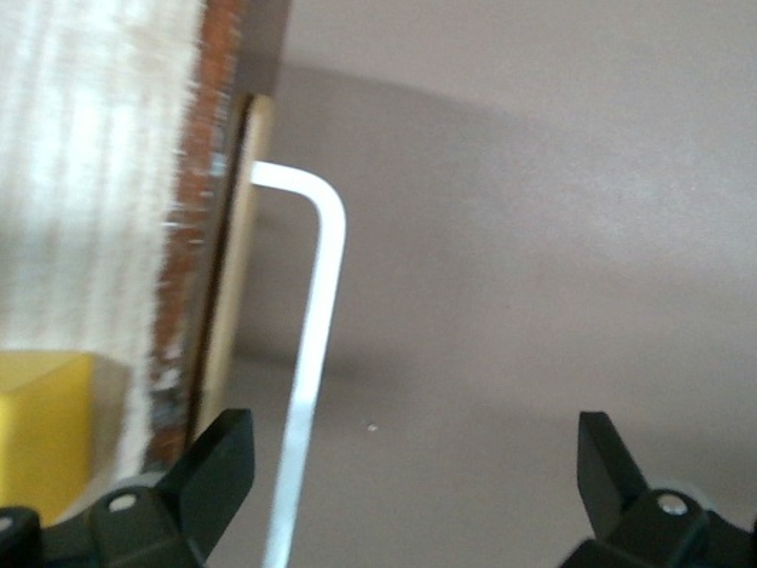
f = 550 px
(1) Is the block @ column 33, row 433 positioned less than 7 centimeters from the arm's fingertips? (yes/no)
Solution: no
